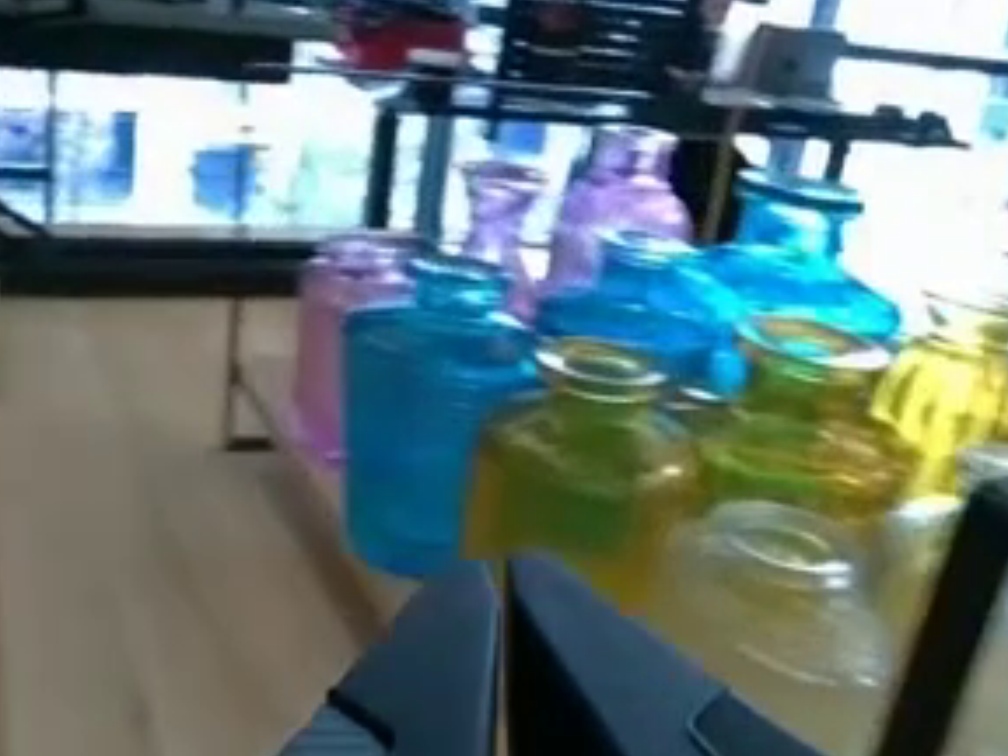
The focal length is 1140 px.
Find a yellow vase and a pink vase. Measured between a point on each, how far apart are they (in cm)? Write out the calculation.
Yellow vase: at (964, 386), depth: about 35.1 cm
Pink vase: at (355, 271), depth: about 44.0 cm
Offset in the image plane: about 19.7 cm
Depth offset = 44.0 - 35.1 = 8.9 cm
Straight-line distance = sqrt(offset in the image plane^2 + depth offset^2) = sqrt(19.7^2 + 8.9^2) = 21.6 cm
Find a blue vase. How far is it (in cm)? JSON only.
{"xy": [442, 369], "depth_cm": 35.9}
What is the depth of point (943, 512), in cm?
27.7
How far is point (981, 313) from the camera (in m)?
0.360
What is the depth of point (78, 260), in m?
0.751
